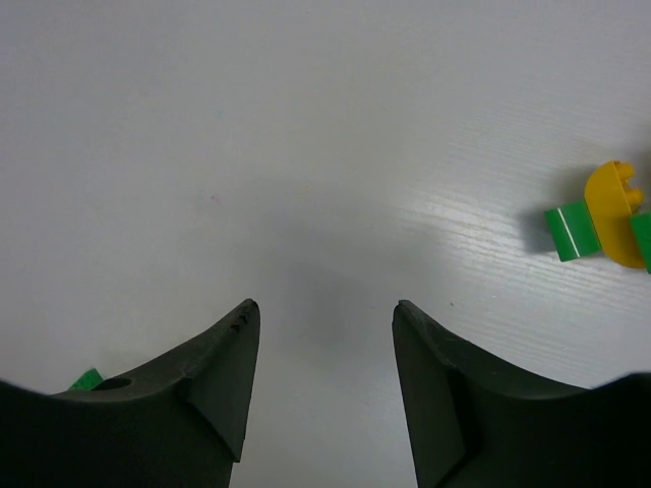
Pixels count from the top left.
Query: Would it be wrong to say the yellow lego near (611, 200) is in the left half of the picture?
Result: Yes
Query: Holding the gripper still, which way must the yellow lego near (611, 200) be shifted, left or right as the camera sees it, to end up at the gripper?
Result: Left
